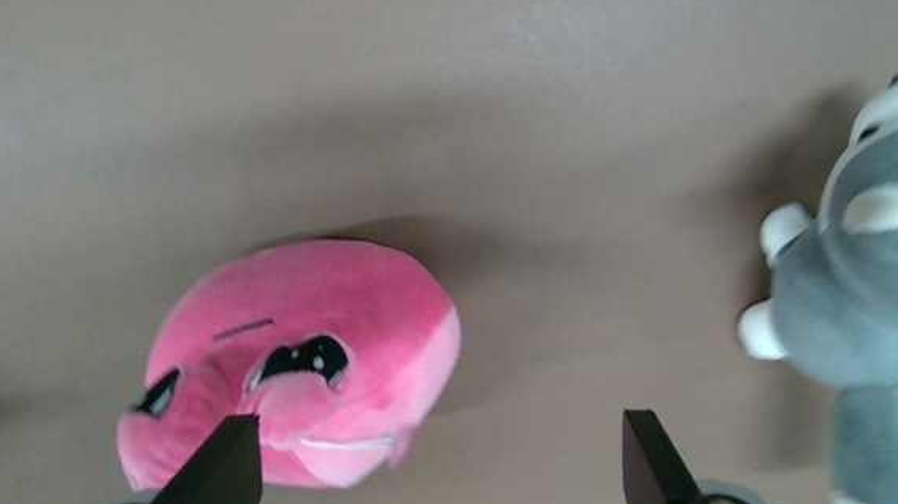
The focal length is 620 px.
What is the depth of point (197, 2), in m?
0.404
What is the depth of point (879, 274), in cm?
30.4
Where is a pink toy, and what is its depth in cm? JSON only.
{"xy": [322, 338], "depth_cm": 29.2}
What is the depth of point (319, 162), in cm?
42.7
